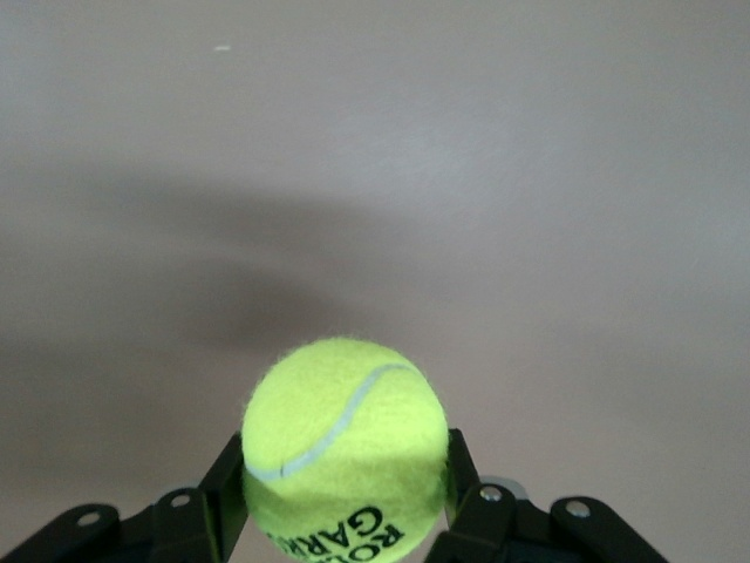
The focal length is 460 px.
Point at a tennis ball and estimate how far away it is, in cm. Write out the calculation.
Position in the image: (345, 427)
Endpoints: (243, 450), (447, 450)
Size in the image = 447 - 243 = 204 px
True size ~ 6.1 cm
Depth = focal length * true size / size in the image = 460 * 6.1 / 204 = 13.8 cm
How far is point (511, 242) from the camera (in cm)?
36.6
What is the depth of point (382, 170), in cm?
34.8
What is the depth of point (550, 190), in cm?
35.8
